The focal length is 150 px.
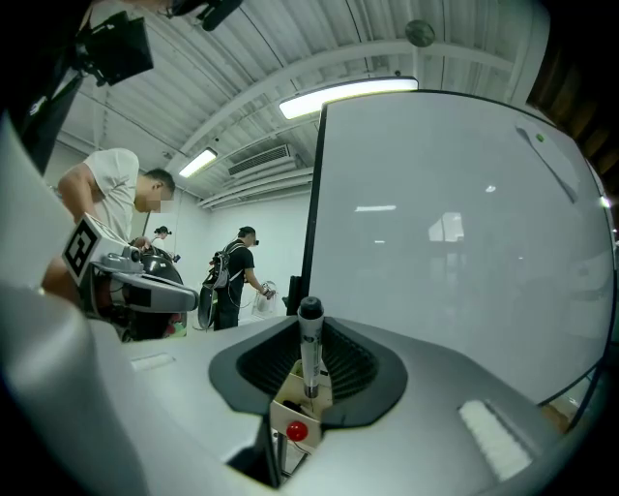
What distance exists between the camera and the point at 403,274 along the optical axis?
8.46 inches

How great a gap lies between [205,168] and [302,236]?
2.510 m

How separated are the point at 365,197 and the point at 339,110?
1.077 ft

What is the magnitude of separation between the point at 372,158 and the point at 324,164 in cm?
11.3

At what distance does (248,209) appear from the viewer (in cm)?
327.1

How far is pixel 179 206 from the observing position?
3181 millimetres

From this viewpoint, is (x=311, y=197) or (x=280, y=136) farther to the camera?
(x=280, y=136)

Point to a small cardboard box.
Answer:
(302, 399)

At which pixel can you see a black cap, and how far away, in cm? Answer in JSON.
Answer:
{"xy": [310, 307], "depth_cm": 9.3}

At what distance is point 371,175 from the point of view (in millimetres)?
271

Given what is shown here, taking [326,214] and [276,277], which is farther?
[276,277]

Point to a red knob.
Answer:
(297,432)

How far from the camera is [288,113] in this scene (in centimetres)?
112.3

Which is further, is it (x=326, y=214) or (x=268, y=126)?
(x=268, y=126)

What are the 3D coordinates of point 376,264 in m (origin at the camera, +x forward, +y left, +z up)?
(0.236, -0.113, -0.033)

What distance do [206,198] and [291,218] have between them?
10.056ft

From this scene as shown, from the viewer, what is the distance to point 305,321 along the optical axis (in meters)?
0.093

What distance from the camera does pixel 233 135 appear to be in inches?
70.75

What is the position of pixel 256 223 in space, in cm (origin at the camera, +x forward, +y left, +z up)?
(304.0, 117.7, 49.0)

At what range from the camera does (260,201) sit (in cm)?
314.2
